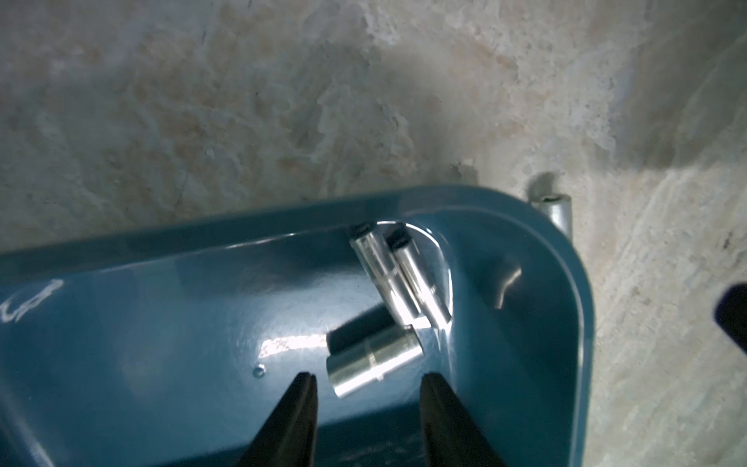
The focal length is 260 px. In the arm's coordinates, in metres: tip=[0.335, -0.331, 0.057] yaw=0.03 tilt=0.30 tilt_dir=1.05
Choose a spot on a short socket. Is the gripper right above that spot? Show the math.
Short socket: at (374, 357)
Going straight down, the gripper lands at: (356, 319)
Gap right in the picture ≈ 0.008 m
Gap up in the picture ≈ -0.013 m
Picture right, in the arm's axes = (cos(yaw), sin(yaw)) = (cos(0.03), sin(0.03)) = (1.000, 0.030)
Picture up, in the arm's axes = (-sin(yaw), cos(yaw)) = (-0.030, 1.000)
Move = gap right × picture right + gap up × picture up = 0.008 × (1.000, 0.030) + (-0.013) × (-0.030, 1.000) = (0.008, -0.013) m
Target = tip + move = (0.335, -0.331) + (0.008, -0.013) = (0.343, -0.344) m
Distance to move = √(0.008² + (-0.013)²) = 0.015 m
Lined up (within 0.02 m)? 0.015 < 0.02, so yes
